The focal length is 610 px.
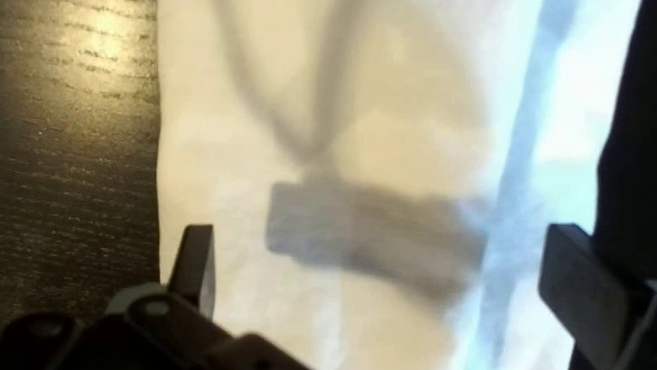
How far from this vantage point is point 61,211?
23.6cm

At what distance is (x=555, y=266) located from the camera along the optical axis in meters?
0.160

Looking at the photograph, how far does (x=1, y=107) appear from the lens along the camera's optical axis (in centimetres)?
22.4

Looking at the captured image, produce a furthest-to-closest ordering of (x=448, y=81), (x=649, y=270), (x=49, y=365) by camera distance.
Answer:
(x=649, y=270) > (x=448, y=81) > (x=49, y=365)

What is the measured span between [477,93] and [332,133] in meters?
0.047

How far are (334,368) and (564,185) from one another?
3.95 inches

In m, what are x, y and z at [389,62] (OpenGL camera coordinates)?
(0.019, 0.038, -0.192)

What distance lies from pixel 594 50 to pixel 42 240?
0.212 metres

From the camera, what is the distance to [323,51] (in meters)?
0.195

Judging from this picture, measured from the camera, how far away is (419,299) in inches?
8.24

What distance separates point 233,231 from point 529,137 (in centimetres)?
10.3

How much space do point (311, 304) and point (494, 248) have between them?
0.216 ft

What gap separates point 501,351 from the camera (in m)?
0.214

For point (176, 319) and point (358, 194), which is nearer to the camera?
point (176, 319)

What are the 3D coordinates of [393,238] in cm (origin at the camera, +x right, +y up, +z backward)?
(2.1, -1.8, -20.6)

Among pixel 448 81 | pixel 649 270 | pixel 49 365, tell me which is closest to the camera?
pixel 49 365

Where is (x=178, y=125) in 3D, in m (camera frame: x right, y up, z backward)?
(-0.052, 0.021, -0.208)

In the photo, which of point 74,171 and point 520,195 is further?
point 74,171

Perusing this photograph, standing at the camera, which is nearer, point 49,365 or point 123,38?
point 49,365

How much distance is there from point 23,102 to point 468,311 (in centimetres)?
17.8

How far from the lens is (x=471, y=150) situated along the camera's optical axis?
192 mm

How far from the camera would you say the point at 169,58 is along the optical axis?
0.202 m

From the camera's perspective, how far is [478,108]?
0.189 m
